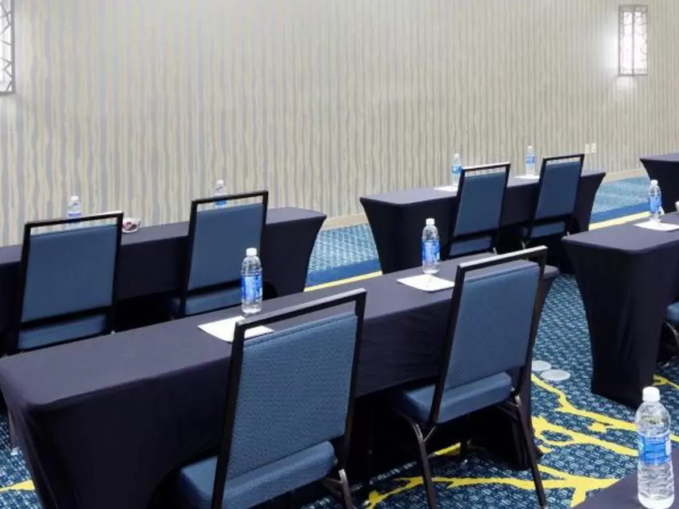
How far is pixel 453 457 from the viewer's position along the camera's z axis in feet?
12.7

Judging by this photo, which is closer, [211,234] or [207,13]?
[211,234]

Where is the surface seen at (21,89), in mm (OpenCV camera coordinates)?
(-2384, -1259, 7847)

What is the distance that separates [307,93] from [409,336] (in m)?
6.46

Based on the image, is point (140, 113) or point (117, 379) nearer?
point (117, 379)

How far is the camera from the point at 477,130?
1081 centimetres

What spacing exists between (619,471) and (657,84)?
10.6 meters

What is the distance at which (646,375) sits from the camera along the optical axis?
13.8 ft

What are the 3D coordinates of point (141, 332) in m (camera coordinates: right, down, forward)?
(-0.63, 0.27, 3.21)

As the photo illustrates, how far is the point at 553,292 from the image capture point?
6.64 metres

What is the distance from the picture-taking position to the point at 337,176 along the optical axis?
31.9 ft

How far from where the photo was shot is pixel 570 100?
11.8 m

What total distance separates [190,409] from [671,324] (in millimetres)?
2445

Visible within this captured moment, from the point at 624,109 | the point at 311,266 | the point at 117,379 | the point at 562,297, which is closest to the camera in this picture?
the point at 117,379

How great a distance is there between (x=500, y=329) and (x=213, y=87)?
6131 millimetres

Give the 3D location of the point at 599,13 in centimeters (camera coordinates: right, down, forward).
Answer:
(351, -327, 1211)

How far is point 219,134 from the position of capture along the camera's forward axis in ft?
29.2

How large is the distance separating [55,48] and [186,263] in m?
3.74

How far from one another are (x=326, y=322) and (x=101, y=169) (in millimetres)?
6053

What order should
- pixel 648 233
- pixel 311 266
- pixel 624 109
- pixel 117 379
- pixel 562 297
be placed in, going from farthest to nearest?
pixel 624 109 → pixel 311 266 → pixel 562 297 → pixel 648 233 → pixel 117 379

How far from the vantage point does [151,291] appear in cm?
511

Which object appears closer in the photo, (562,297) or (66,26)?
(562,297)

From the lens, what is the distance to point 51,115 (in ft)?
26.3
